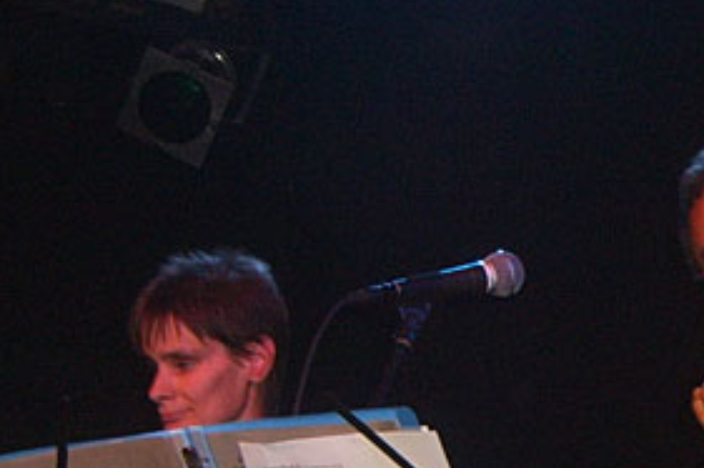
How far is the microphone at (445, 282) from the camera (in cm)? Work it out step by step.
Opposite edges: (356, 291), (525, 284)
Real size across the line of sight: about 18.0 cm
Apparent size = sqrt((525 - 356)^2 + (291 - 284)^2) = 169 px
Focal length: about 2920 px
Distance from the camera = focal length * real size / apparent size = 2920 * 18.0 / 169 = 311.0 cm
